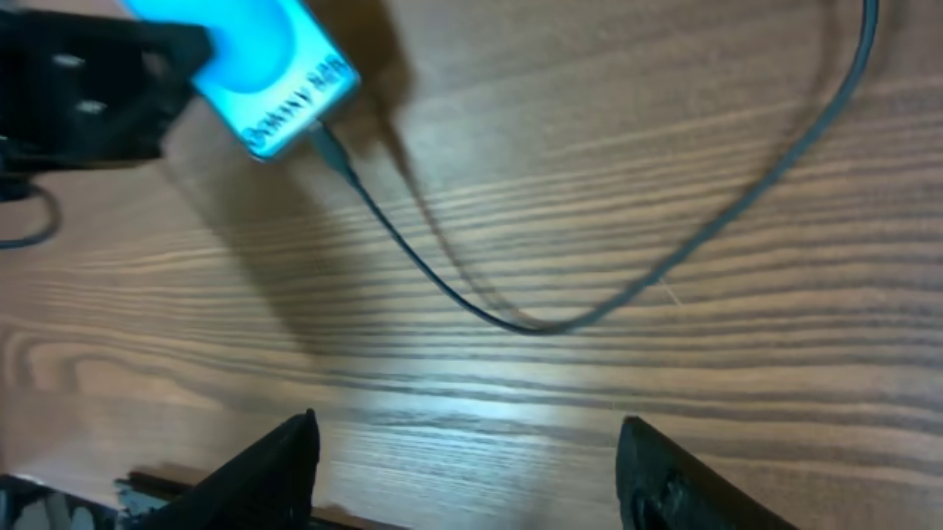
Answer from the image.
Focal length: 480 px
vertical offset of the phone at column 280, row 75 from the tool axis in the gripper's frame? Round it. Up by 6 cm.
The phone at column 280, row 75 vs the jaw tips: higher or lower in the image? Higher.
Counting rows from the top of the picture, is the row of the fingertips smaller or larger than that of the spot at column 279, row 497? Smaller.
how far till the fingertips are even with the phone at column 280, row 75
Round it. Approx. 18 cm.
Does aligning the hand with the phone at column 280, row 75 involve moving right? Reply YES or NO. NO
